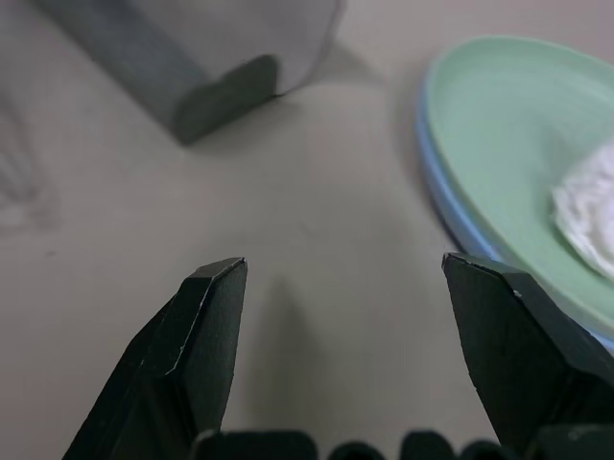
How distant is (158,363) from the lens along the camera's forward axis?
0.200 feet

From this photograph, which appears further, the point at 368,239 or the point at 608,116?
the point at 608,116

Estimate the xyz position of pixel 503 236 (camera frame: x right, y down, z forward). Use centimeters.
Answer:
(7.2, 0.2, 13.5)

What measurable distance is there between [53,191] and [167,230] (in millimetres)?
41

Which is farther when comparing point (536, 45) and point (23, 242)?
point (536, 45)

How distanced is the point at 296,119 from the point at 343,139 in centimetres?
2.3

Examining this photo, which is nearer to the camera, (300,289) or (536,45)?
(300,289)

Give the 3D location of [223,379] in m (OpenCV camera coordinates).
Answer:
(-0.016, 0.031, 0.078)

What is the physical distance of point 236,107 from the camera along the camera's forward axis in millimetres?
146

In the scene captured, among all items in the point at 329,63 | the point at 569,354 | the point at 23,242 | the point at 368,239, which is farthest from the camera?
the point at 329,63

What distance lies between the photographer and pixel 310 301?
0.13 metres

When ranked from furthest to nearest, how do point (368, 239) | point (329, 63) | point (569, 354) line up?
point (329, 63) > point (368, 239) > point (569, 354)

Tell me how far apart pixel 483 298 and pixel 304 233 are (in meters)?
0.07

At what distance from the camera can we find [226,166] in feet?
0.48

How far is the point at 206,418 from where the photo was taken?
2.71 inches

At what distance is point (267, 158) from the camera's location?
0.15 metres

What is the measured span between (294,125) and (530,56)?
0.15 metres

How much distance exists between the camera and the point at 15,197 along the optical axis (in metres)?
0.12

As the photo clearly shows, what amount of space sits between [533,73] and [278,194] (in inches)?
6.87

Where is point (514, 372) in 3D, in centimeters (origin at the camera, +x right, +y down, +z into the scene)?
(4.0, 2.7, 7.1)

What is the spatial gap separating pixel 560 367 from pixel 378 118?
0.14 metres

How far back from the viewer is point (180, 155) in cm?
14.6

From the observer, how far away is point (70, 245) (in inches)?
4.69
